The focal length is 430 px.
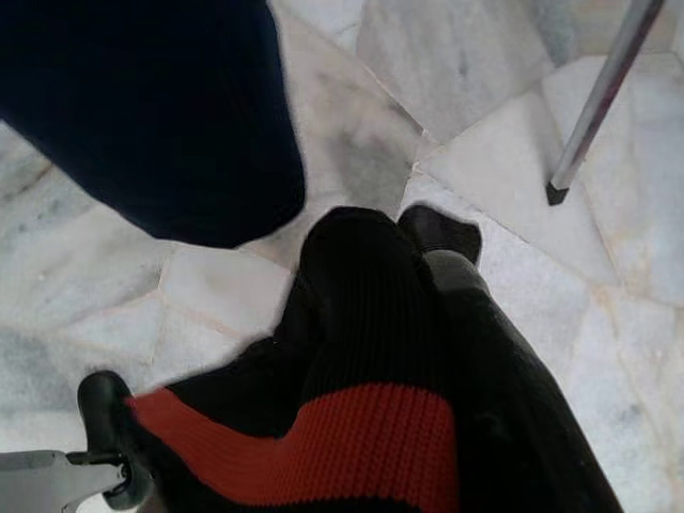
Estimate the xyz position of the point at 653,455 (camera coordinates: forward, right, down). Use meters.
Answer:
(0.677, 0.482, 0.313)

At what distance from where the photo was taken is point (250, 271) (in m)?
0.64

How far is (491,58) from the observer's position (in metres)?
0.68

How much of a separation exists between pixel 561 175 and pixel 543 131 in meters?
0.09

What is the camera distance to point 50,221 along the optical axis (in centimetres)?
63.4

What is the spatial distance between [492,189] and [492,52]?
0.22 metres

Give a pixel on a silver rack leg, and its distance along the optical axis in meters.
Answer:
(599, 96), 0.520 meters

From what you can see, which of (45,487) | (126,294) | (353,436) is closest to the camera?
(353,436)

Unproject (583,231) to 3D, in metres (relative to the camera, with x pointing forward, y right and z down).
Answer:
(0.677, 0.374, -0.036)

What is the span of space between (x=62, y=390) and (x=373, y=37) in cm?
69.7

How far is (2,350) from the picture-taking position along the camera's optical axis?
0.62 metres

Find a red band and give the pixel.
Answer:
(364,426)

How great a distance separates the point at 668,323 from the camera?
682mm

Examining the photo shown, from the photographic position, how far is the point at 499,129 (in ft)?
2.21

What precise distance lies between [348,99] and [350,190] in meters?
0.14

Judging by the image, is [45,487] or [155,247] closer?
[45,487]

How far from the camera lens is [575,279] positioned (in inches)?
26.54

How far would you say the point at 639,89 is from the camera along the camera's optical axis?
2.266ft

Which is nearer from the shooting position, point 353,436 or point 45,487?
point 353,436
